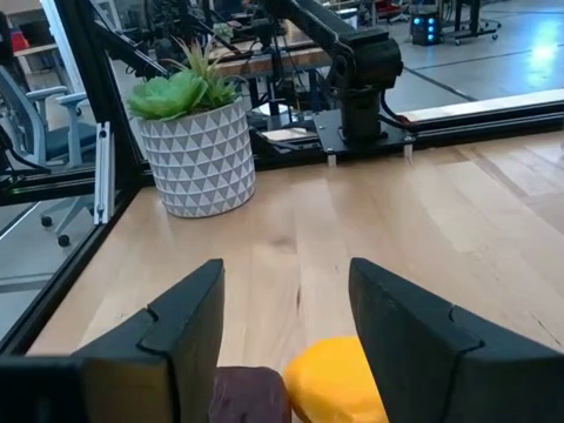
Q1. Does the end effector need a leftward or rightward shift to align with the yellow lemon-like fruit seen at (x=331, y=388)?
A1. Relative to my fingers, the yellow lemon-like fruit seen at (x=331, y=388) is on my right.

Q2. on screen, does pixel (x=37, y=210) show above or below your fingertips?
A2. Pixel (x=37, y=210) appears above the fingertips in the image.

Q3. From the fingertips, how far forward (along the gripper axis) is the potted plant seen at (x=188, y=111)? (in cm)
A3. For the fingertips to be even with the potted plant seen at (x=188, y=111), the arm must advance 34.3cm.

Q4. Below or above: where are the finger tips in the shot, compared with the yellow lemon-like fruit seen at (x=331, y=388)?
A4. In the shot, the finger tips are above the yellow lemon-like fruit seen at (x=331, y=388).

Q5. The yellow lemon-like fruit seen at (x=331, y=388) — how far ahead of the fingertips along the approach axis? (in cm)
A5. Moving straight along its axis, the tool tip reaches the level of the yellow lemon-like fruit seen at (x=331, y=388) after 5.6cm.

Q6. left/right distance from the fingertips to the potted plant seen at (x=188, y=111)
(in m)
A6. The off-center distance of the potted plant seen at (x=188, y=111) from the gripper centerline is 0.087m left.

